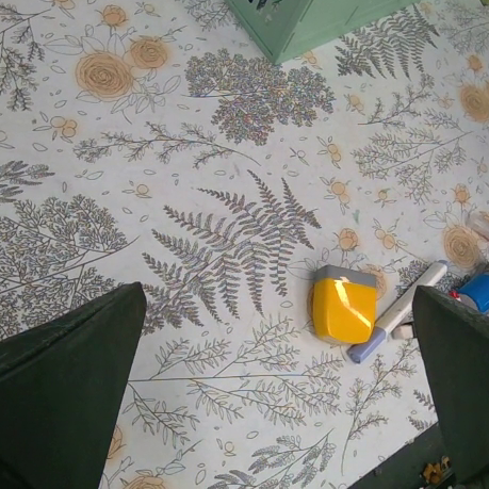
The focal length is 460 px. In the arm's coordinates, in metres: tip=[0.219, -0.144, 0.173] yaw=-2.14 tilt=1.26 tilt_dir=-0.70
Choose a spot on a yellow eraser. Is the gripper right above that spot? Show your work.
Yellow eraser: at (342, 286)
Where the gripper would land: (184, 353)
Gap right in the image: about 0.103 m
Gap up in the image: about 0.048 m
Image right, in the arm's axes = (cos(yaw), sin(yaw)) = (cos(-2.14), sin(-2.14)) = (-0.539, -0.842)
Image up, in the arm's axes = (-sin(yaw), cos(yaw)) = (0.842, -0.539)
Move = gap right * image right + gap up * image up = 0.103 * (-0.539, -0.842) + 0.048 * (0.842, -0.539) = (-0.015, -0.113) m
Goal = tip + move = (0.219, -0.144) + (-0.015, -0.113) = (0.204, -0.257) m
Distance to move = sqrt((-0.015)^2 + (-0.113)^2) = 0.114 m
Lined up (within 0.02 m)? 0.114 >= 0.02, so no
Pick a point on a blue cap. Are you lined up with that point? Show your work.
Blue cap: at (358, 353)
Where the gripper would land: (184, 353)
Gap right in the image: about 0.123 m
Gap up in the image: about 0.005 m
Image right, in the arm's axes = (cos(yaw), sin(yaw)) = (cos(-2.14), sin(-2.14)) = (-0.539, -0.842)
Image up, in the arm's axes = (-sin(yaw), cos(yaw)) = (0.842, -0.539)
Move = gap right * image right + gap up * image up = 0.123 * (-0.539, -0.842) + 0.005 * (0.842, -0.539) = (-0.062, -0.106) m
Goal = tip + move = (0.219, -0.144) + (-0.062, -0.106) = (0.157, -0.250) m
Distance to move = sqrt((-0.062)^2 + (-0.106)^2) = 0.123 m
Lined up (within 0.02 m)? 0.123 >= 0.02, so no
